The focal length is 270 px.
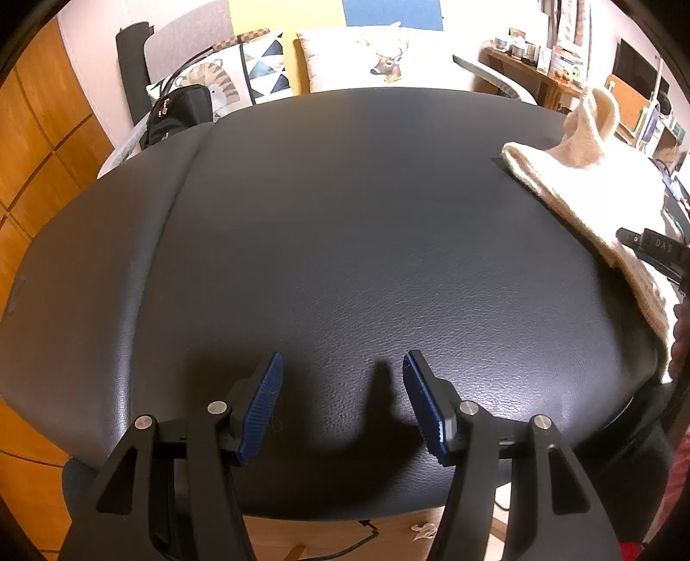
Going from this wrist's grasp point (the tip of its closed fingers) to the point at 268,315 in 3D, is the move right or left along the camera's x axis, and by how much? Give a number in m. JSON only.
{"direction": "left", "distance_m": 0.050}

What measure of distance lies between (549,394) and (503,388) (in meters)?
0.041

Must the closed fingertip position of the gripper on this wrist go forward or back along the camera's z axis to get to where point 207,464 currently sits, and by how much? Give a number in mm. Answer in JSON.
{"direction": "back", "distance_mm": 77}

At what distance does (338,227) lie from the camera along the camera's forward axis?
8.32 inches

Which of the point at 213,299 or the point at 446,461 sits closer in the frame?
the point at 446,461

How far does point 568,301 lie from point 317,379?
20.1 cm

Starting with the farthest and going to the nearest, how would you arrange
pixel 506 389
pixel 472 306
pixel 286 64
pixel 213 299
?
1. pixel 286 64
2. pixel 213 299
3. pixel 472 306
4. pixel 506 389

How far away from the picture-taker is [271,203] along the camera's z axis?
23.6 cm

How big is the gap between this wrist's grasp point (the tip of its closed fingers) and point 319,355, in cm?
3.7

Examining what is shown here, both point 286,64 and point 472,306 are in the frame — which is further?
point 286,64

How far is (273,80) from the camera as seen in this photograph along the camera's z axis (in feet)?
2.039

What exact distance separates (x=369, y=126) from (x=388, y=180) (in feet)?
0.388

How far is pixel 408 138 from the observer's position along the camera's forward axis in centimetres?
27.3

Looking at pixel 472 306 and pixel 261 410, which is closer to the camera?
pixel 261 410

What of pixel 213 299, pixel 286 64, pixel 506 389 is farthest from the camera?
pixel 286 64

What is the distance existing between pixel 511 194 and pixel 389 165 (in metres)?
0.128

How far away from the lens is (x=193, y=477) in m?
0.047

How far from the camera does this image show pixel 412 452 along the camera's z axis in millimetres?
130

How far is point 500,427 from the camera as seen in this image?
0.069 m

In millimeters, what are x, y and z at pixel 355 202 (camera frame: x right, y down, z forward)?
(12, -73, 224)

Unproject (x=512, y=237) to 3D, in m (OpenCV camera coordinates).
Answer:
(0.144, -0.041, 0.187)

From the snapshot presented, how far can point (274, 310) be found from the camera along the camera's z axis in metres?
0.183

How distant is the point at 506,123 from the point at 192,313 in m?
0.480

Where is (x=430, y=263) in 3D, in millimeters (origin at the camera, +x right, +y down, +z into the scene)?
(65, -17, 185)

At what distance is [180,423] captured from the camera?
0.072m

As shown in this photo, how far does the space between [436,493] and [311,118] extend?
42.5 cm

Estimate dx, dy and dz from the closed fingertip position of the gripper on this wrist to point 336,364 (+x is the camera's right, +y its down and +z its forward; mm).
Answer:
(-3, 14, 30)
